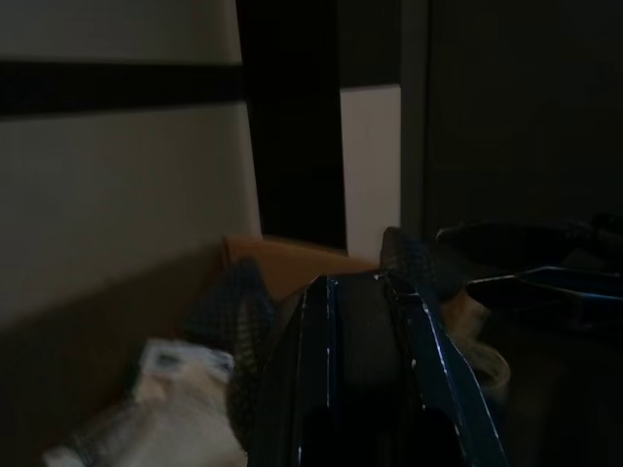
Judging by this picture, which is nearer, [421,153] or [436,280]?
[436,280]

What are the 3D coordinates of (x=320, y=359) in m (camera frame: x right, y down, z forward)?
(0.001, 0.023, 0.071)

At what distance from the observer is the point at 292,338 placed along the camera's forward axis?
7.6 cm

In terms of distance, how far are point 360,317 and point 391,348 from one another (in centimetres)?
1.2

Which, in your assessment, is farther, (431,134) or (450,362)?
(431,134)

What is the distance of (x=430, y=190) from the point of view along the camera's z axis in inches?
38.43

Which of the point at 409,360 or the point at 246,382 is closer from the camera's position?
the point at 409,360

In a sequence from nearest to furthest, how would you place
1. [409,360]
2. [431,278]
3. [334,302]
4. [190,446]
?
[409,360]
[334,302]
[431,278]
[190,446]

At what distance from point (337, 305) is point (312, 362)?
0.067 feet

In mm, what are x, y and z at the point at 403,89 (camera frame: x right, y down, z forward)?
(194, -312, 867)

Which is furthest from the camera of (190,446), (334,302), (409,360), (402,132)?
(402,132)

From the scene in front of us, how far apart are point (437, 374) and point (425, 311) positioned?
0.01 meters

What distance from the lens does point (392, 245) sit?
0.13 meters

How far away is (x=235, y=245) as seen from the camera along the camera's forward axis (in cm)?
44.2

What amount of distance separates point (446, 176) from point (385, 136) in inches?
7.44

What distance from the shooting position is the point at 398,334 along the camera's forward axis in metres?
0.08

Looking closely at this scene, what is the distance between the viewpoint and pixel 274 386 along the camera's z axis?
0.07 m

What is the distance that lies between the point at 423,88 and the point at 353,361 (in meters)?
0.96

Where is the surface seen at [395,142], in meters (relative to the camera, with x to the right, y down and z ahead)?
(0.179, -0.198, 0.876)

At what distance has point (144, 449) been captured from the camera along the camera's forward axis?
24.2 centimetres

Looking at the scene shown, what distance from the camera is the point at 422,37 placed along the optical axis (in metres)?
0.89

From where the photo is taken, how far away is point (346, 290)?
97 millimetres

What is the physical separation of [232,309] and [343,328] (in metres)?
0.05
